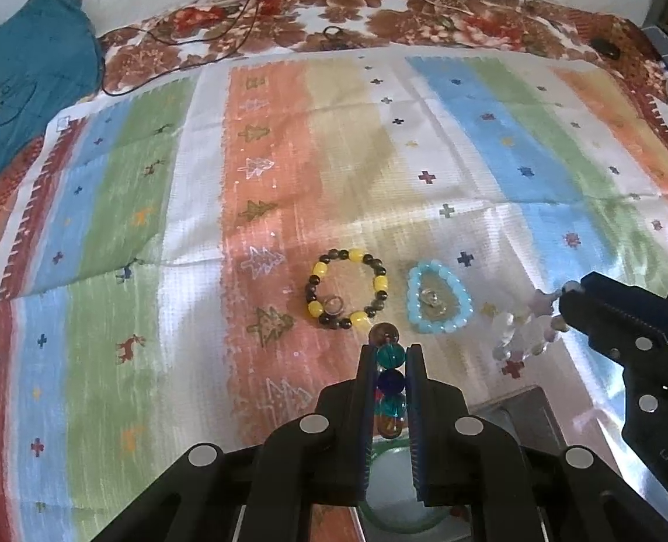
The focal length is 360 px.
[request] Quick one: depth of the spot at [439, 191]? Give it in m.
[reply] 0.373 m
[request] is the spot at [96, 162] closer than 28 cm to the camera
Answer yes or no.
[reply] No
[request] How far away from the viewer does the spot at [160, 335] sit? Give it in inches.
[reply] 11.6 in
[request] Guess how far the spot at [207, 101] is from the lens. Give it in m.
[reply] 0.483 m
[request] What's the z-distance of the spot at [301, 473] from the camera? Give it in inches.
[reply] 2.5 in
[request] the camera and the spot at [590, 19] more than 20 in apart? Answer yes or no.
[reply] Yes
